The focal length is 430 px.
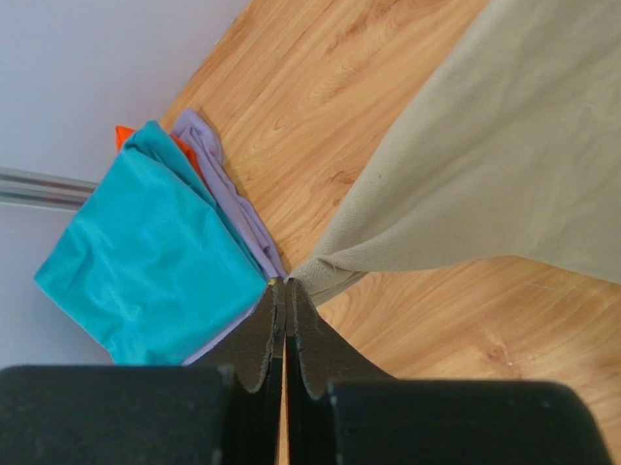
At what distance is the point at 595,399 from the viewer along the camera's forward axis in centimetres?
25.0

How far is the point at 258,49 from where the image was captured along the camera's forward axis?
1.439ft

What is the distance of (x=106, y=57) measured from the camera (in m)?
0.436

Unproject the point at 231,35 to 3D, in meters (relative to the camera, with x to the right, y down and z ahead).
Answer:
(-0.088, -0.217, 0.466)

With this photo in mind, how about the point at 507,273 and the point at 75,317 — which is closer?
the point at 507,273

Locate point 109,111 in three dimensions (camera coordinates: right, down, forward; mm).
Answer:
(-241, -144, 495)

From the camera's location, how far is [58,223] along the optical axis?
0.539 m

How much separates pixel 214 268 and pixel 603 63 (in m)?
0.317

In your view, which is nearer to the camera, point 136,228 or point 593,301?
point 593,301

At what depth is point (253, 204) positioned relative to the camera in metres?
0.426

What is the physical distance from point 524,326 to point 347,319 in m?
0.132

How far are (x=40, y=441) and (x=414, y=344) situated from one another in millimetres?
311

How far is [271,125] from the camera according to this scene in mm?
421

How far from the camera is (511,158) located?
0.256m

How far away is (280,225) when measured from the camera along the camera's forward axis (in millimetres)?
403

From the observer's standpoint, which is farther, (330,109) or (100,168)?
(100,168)

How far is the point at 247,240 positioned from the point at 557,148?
248 millimetres
